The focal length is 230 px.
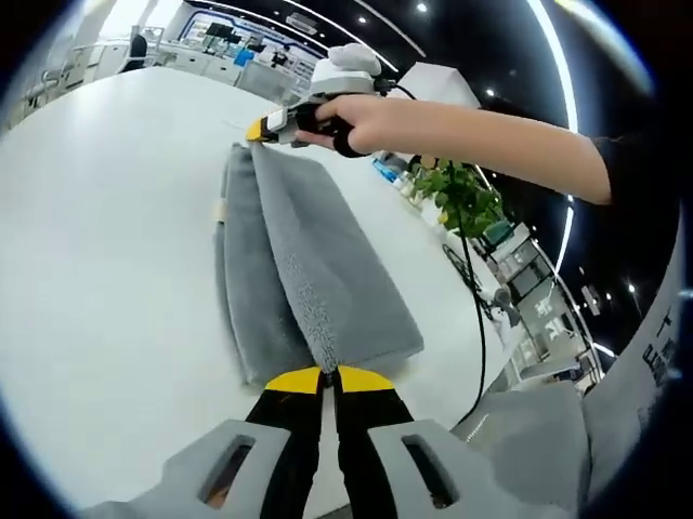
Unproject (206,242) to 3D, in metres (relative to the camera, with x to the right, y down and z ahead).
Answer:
(-0.110, -0.018, 0.167)

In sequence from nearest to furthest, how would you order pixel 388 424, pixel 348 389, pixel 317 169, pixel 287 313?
pixel 388 424 < pixel 348 389 < pixel 287 313 < pixel 317 169

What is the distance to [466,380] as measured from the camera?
0.277 m

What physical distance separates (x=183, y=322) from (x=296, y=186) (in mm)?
232

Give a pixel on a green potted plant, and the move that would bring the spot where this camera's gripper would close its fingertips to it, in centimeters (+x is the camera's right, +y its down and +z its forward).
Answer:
[460, 195], offset (42.3, -28.8, 56.5)

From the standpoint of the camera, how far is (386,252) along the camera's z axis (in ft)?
1.242

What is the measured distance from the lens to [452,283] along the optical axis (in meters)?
0.528

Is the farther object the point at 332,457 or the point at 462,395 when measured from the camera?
the point at 462,395

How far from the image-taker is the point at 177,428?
0.072m

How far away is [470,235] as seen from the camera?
0.709 metres

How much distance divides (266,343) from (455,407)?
24.5 cm

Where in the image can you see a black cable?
(480,320)

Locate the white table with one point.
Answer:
[97, 238]

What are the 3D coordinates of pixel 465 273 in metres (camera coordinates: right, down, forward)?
(0.430, 0.031, 0.700)

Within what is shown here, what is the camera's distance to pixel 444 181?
27.98 inches

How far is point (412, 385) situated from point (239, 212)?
25.0cm

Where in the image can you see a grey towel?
(309, 260)

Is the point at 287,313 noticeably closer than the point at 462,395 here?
Yes

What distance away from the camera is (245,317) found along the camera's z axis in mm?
147

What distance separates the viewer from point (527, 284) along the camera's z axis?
177.32 inches

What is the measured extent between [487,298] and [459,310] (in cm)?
29.9
